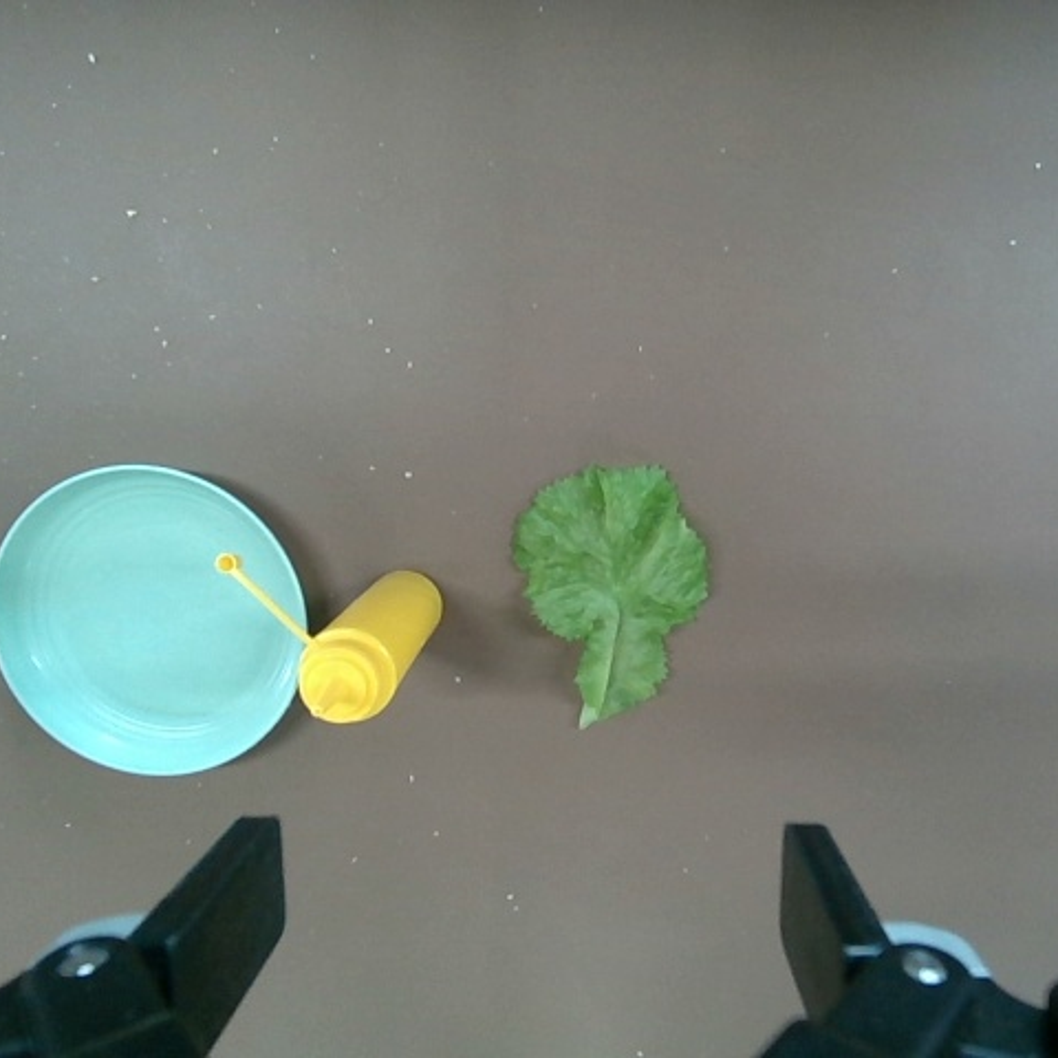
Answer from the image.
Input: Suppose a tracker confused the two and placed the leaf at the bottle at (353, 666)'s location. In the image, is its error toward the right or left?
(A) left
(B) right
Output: A
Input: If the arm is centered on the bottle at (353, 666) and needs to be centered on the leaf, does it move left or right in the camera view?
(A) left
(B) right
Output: B
